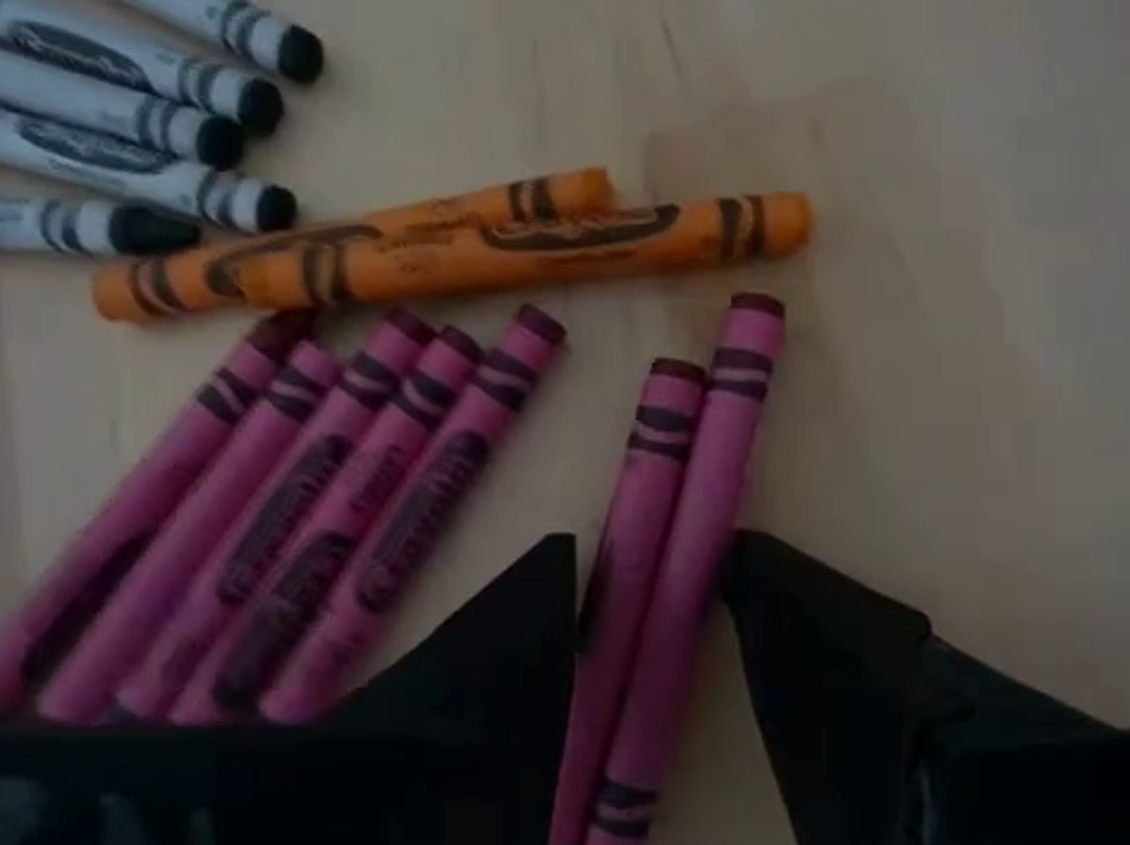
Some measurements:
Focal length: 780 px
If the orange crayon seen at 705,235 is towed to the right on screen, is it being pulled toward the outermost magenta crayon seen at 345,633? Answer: no
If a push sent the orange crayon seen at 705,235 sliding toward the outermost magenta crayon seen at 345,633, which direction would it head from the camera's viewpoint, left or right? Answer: left
